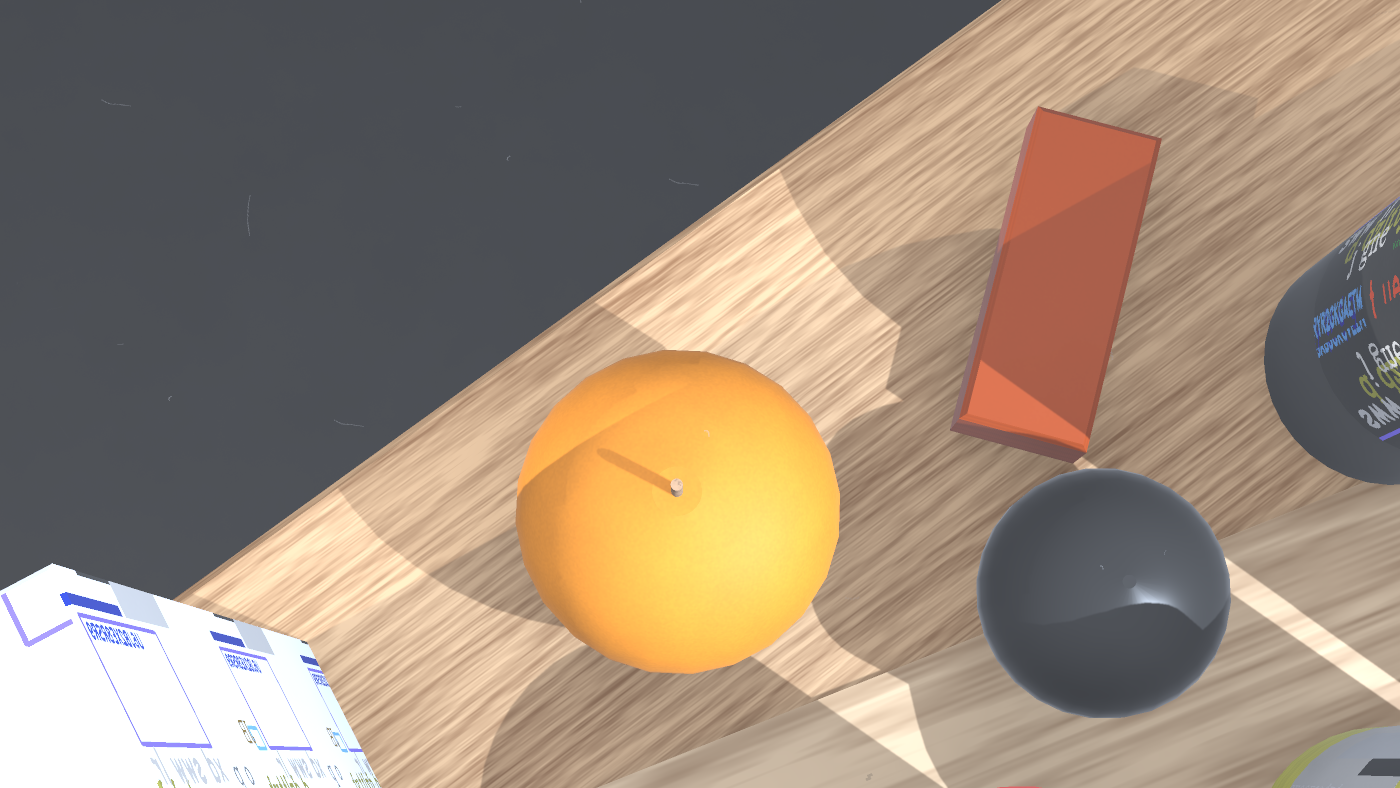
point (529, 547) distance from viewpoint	433 mm
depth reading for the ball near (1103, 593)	422 mm
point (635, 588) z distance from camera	417 mm
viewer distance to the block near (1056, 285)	473 mm
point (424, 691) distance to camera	474 mm
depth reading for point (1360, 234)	435 mm
